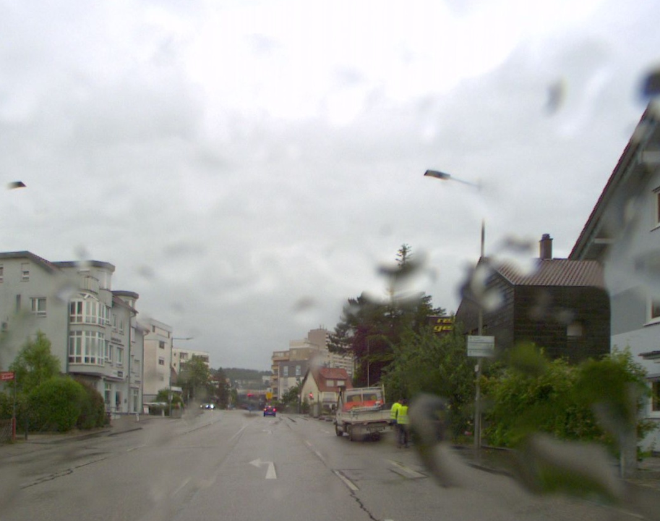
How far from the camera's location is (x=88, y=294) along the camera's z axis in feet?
145

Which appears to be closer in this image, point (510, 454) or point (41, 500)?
point (41, 500)

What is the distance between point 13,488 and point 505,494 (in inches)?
349

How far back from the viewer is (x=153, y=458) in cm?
1640

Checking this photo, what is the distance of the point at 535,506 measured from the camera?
28.4 feet

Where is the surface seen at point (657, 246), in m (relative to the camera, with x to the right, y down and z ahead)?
(9.78, -0.22, 20.03)

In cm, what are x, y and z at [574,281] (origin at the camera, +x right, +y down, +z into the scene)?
(1128, 122, 3023)

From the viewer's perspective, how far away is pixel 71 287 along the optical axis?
144 feet

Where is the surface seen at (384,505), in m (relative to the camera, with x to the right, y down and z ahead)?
(0.81, 3.64, 8.71)

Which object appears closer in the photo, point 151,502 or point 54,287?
point 151,502

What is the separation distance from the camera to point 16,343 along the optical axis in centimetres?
4270

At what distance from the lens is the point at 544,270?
106 feet

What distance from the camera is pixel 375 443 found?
22.5m

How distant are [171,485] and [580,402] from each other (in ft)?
28.6

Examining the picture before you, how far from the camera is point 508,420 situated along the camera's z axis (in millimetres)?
17217

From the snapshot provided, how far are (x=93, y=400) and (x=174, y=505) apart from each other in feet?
83.9

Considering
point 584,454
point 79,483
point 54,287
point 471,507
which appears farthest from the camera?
point 54,287

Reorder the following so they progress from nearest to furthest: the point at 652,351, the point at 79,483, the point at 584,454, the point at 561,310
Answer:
the point at 79,483
the point at 584,454
the point at 652,351
the point at 561,310

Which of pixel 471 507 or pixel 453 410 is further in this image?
pixel 453 410

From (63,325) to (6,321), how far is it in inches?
185

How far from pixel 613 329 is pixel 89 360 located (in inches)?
1371

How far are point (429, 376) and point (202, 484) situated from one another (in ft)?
48.6

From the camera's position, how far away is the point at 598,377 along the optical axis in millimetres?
12309
